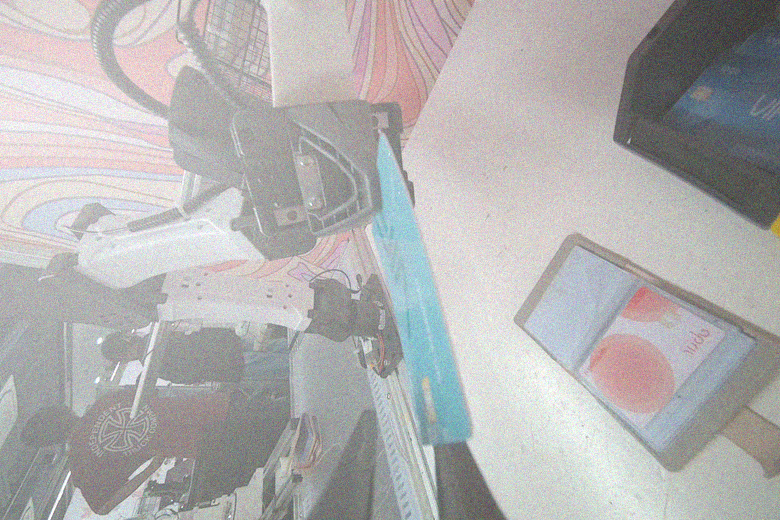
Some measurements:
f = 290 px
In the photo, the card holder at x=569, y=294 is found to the right of the gripper.
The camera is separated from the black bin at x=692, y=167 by 20.4 cm.
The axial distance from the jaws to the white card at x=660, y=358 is 9.7 cm.
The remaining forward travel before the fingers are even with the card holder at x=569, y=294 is 17.2 cm.
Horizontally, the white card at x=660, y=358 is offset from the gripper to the right.
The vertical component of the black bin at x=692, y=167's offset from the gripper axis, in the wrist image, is 4.7 cm up.
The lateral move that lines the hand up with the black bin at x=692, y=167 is 20.2 cm to the right.
